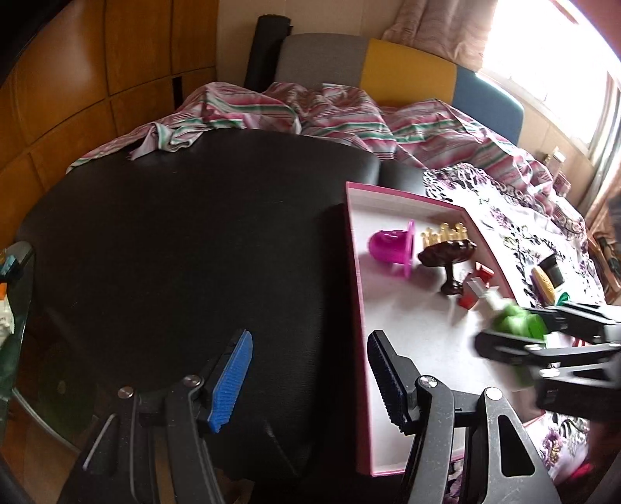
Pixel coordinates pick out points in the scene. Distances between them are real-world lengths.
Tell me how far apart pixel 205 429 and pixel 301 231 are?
0.752ft

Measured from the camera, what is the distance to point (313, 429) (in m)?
0.14

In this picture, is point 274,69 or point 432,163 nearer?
point 432,163

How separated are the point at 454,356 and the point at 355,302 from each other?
0.11m

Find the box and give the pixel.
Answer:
(359,271)

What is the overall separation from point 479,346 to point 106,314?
317 mm

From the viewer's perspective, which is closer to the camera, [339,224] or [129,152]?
[339,224]

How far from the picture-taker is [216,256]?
232 mm

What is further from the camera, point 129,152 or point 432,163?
point 432,163

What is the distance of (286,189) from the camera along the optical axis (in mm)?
320

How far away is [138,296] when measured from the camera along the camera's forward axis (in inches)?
7.54

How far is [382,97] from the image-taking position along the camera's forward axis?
0.72 metres

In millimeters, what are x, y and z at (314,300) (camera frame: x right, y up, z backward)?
(6, -25, -210)

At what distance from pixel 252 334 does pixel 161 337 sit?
0.08 meters

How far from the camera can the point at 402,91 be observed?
0.68 meters

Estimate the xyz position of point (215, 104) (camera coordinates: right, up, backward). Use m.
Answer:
(-0.255, 0.458, -0.501)

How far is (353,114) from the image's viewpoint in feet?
1.85

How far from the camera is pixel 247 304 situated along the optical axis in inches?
7.90
